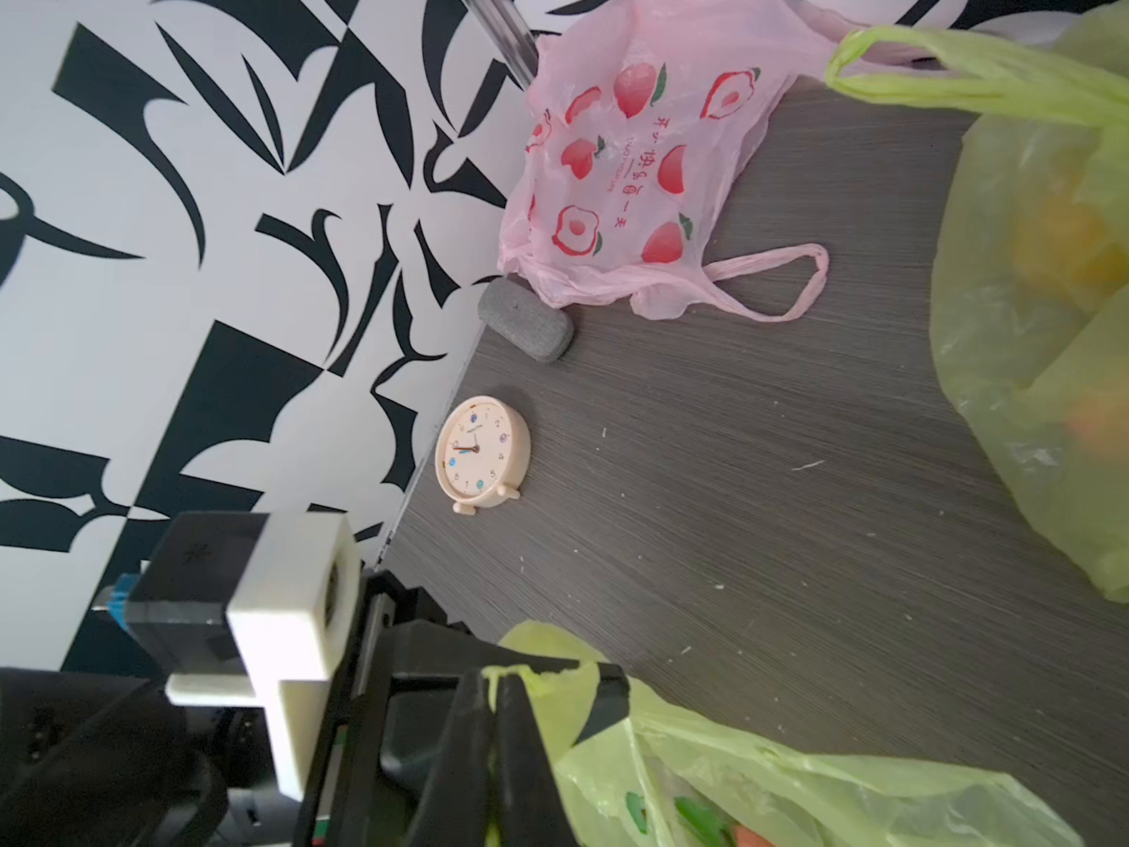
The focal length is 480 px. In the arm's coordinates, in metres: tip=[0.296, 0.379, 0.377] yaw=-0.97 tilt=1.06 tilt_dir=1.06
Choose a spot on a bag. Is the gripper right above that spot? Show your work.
Bag: at (1050, 336)
Spot straight below the gripper: (820, 673)
Error right in the image ≈ 0.163 m
Error up in the image ≈ 0.166 m
Image right, in the arm's axes = (cos(yaw), sin(yaw)) = (cos(-0.97), sin(-0.97)) = (0.565, -0.825)
Image up, in the arm's axes = (-sin(yaw), cos(yaw)) = (0.825, 0.565)
Move = error right × image right + error up × image up = 0.163 × (0.565, -0.825) + 0.166 × (0.825, 0.565) = (0.229, -0.041) m
Target = tip + move = (0.296, 0.379) + (0.229, -0.041) = (0.525, 0.338) m
Distance to move = √(0.229² + (-0.041)²) = 0.233 m
Lined up (within 0.02 m)? 0.233 ≥ 0.02, so no
